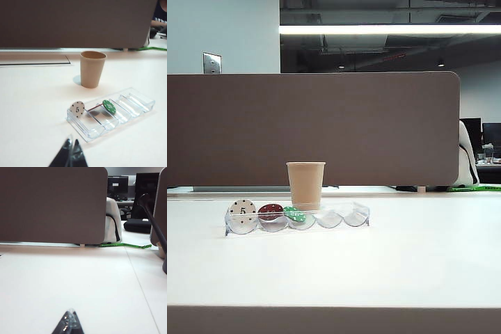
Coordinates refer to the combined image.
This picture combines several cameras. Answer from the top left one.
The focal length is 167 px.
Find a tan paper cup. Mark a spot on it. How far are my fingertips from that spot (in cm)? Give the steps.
Where the fingertips would meet: at (71, 146), depth ≈ 9.5 cm
Tan paper cup: at (92, 69), depth ≈ 44.2 cm
Ahead = object depth - fingertip depth = 44.2 - 9.5 = 34.7 cm
Right of the fingertips ≈ 2.1 cm
Down from the fingertips ≈ -6.4 cm
Straight-line distance = √(ahead² + right² + down²) = √(34.7² + 2.1² + (-6.4)²) = 35.3 cm
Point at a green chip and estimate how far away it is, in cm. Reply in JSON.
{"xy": [109, 106], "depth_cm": 37.9}
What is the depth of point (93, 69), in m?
0.44
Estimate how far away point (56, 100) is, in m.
0.41
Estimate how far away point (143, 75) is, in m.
0.60
